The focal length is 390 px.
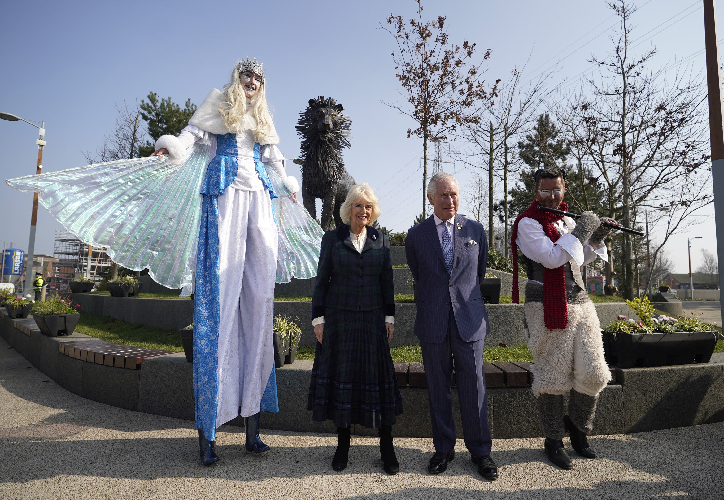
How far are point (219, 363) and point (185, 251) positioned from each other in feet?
3.42

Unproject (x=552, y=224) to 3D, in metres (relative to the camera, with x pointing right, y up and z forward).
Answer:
(1.30, 0.17, 2.63)

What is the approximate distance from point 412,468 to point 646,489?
129 centimetres

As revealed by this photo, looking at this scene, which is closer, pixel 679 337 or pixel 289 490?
pixel 289 490

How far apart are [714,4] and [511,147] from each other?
755 centimetres

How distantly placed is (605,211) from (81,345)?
48.1ft

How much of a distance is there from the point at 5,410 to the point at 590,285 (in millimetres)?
31984

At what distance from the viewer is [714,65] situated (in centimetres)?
557

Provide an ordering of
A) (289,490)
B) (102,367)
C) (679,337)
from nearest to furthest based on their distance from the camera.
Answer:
1. (289,490)
2. (679,337)
3. (102,367)

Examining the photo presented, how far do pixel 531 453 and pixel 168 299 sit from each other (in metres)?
6.56

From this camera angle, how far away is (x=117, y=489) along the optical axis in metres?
2.20

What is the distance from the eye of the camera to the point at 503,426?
2.90 m

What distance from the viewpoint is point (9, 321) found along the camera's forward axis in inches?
333

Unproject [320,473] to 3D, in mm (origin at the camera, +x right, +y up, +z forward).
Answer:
(-253, -1365, 2382)

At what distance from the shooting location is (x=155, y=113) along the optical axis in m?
18.6

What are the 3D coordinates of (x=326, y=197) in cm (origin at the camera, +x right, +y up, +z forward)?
(-57, 84, 626)

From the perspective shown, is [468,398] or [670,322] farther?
[670,322]

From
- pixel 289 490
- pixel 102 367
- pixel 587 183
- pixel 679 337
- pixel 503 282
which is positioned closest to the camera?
pixel 289 490

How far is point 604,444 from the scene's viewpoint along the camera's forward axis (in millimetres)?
2741

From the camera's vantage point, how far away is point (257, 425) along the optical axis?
9.01ft

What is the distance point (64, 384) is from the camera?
4.60 metres

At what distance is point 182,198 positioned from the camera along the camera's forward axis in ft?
10.5

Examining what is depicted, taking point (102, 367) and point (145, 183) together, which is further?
point (102, 367)
